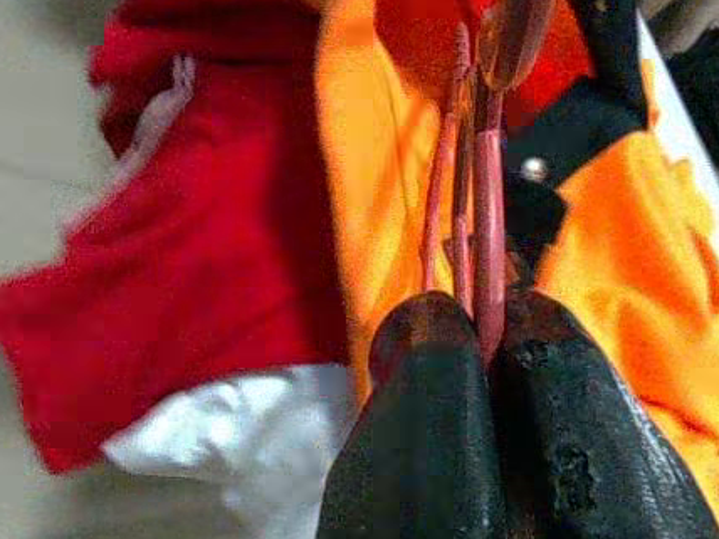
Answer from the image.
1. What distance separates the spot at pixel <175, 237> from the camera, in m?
0.279m.
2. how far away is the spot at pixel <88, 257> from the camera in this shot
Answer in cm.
29.9cm.
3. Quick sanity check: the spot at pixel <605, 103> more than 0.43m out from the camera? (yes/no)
No.
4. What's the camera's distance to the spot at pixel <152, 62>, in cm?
31.3cm.
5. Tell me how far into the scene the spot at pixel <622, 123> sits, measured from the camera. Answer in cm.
25.3cm.
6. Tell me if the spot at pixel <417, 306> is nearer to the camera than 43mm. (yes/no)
No.
